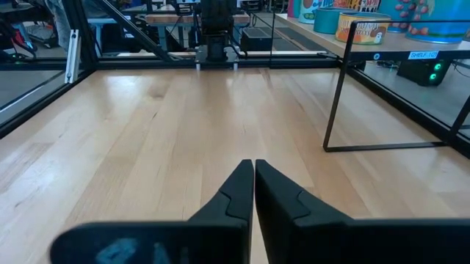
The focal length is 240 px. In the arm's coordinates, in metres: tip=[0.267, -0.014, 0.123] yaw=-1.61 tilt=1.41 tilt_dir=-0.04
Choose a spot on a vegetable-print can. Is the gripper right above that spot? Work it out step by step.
Vegetable-print can: at (402, 13)
Spot straight below the gripper: below the image
Gap right in the image ≈ 0.258 m
Gap up in the image ≈ 0.333 m
Image right, in the arm's axes = (cos(yaw), sin(yaw)) = (cos(-1.61), sin(-1.61)) = (-0.039, -0.999)
Image up, in the arm's axes = (-sin(yaw), cos(yaw)) = (0.999, -0.039)
Move = gap right × image right + gap up × image up = 0.258 × (-0.039, -0.999) + 0.333 × (0.999, -0.039) = (0.323, -0.271) m
Target = tip + move = (0.267, -0.014) + (0.323, -0.271) = (0.590, -0.285) m
Distance to move = √(0.323² + (-0.271)²) = 0.422 m
Lined up (within 0.02 m)? 0.422 ≥ 0.02, so no
